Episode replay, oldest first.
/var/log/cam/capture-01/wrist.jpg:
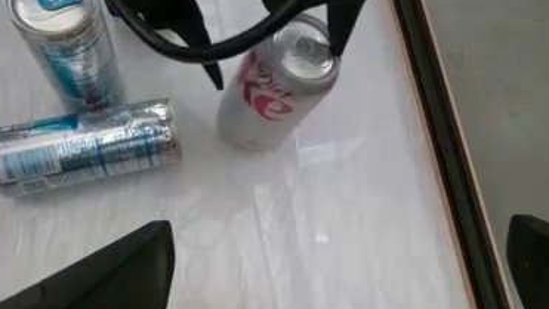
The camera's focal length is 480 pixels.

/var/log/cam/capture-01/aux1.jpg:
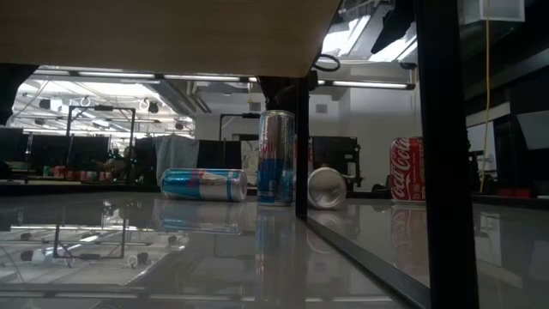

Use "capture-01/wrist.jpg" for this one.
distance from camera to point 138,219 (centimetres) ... 39.1
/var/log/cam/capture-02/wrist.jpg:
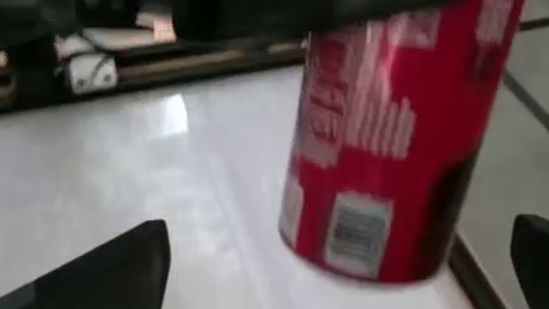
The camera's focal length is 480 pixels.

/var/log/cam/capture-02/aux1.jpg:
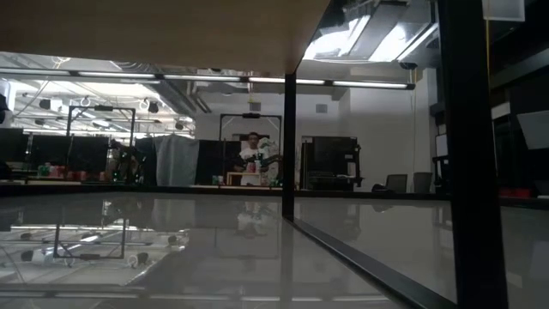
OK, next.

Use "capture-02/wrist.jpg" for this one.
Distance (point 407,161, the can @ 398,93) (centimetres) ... 2.1
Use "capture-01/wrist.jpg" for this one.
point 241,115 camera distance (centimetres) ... 37.0
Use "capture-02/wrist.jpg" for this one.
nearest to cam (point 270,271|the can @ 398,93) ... can @ 398,93
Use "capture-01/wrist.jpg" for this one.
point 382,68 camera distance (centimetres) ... 47.3
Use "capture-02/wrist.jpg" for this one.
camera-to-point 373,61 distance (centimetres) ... 13.4
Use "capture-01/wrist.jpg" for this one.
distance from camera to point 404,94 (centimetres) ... 46.7
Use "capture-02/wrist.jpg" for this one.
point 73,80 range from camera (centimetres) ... 58.1
